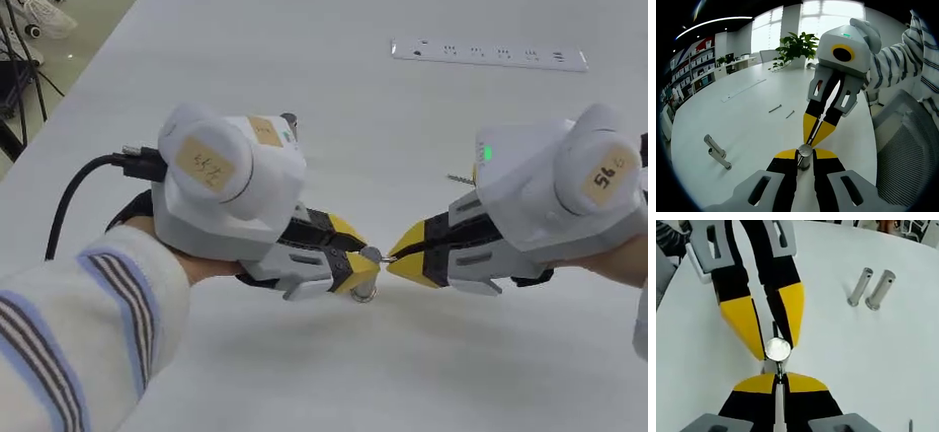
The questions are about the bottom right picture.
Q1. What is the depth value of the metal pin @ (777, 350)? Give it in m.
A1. 0.125m

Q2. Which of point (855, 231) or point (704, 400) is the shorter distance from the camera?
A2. point (704, 400)

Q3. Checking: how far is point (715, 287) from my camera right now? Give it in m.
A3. 0.098m

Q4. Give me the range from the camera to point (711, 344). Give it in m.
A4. 0.184m

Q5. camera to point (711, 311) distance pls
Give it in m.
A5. 0.208m

